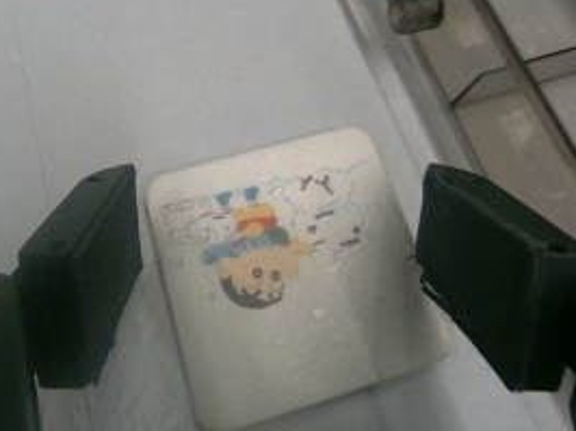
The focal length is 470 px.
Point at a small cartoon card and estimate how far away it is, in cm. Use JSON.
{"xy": [306, 317], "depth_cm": 10.2}
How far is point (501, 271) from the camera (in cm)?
6.8
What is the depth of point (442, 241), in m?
0.083
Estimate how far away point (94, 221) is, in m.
0.071
